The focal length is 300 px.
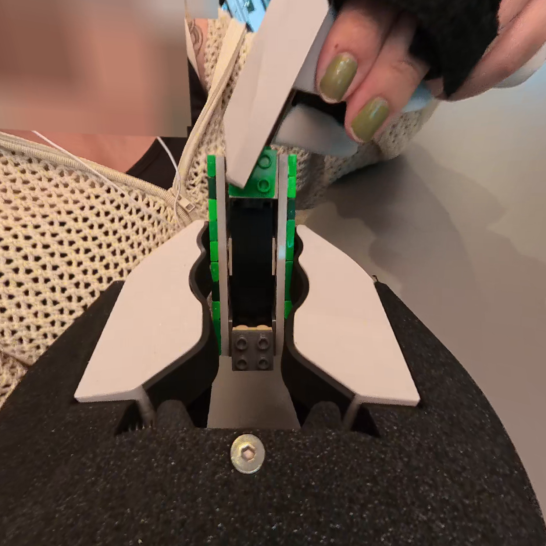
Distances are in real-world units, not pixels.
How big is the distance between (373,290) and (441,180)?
0.246 metres

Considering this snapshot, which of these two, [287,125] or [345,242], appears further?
[345,242]

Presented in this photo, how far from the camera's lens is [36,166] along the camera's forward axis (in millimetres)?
215

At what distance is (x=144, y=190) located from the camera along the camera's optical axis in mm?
252

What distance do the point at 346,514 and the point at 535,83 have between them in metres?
0.469

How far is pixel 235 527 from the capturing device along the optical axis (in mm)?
45

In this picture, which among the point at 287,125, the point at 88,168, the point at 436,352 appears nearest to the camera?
the point at 436,352

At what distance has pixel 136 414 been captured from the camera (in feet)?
0.206

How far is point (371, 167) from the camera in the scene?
13.60 inches

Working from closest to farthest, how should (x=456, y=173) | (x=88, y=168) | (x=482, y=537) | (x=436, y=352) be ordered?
(x=482, y=537), (x=436, y=352), (x=88, y=168), (x=456, y=173)

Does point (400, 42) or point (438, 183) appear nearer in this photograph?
point (400, 42)

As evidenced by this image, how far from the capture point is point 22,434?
5.4cm

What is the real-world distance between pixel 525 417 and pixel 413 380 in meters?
0.121

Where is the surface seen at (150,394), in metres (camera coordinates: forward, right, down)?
(0.063, -0.026, 0.025)

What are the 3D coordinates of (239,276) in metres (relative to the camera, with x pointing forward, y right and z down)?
(0.117, -0.014, 0.001)

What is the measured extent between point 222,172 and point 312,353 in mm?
69

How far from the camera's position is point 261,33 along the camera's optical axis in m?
0.077

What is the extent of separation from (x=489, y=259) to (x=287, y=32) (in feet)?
0.655

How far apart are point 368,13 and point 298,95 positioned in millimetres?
71

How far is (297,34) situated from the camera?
7.5cm

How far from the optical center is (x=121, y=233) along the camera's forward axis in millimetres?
239

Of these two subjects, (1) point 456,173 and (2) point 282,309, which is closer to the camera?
(2) point 282,309

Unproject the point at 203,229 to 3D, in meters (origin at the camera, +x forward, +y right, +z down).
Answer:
(0.116, -0.028, -0.018)
